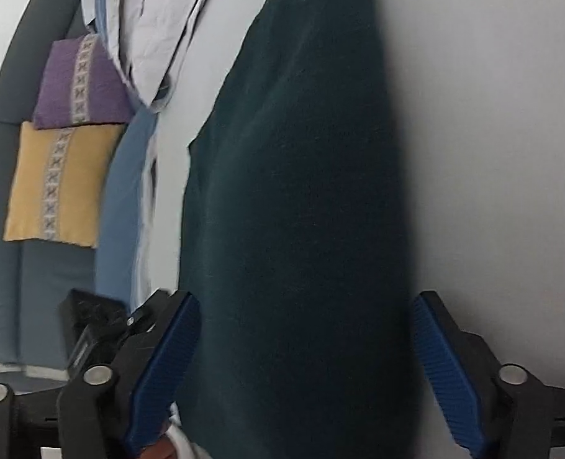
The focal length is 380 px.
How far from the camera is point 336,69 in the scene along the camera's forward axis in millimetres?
135

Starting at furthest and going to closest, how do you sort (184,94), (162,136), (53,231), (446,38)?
(53,231) > (162,136) > (184,94) > (446,38)

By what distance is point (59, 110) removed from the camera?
1.238 meters

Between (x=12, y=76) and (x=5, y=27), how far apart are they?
479mm

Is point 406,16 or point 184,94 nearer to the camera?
point 406,16

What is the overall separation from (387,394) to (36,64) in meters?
1.864

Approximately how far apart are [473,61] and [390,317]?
0.281 ft

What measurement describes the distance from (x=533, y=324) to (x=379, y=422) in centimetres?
6.2

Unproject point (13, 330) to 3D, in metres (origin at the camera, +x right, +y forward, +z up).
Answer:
(-1.059, 1.209, -0.409)

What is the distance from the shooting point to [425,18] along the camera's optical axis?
118mm

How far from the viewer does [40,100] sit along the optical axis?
1.246 metres

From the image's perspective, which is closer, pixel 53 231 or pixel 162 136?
pixel 162 136

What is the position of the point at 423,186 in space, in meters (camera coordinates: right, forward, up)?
(0.046, 0.121, 0.014)

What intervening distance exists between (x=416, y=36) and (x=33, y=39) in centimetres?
193.1

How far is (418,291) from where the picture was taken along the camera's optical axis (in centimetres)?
12.0

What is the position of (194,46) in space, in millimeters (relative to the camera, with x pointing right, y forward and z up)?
(-163, 628, 326)

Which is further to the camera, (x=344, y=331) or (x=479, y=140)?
(x=344, y=331)

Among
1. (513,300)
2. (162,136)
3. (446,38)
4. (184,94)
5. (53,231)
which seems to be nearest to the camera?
(513,300)

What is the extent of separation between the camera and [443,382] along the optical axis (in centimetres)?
8.4

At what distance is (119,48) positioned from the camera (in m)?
0.772

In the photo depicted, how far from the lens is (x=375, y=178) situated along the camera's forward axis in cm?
12.7

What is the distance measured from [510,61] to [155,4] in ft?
2.343

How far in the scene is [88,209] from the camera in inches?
48.45
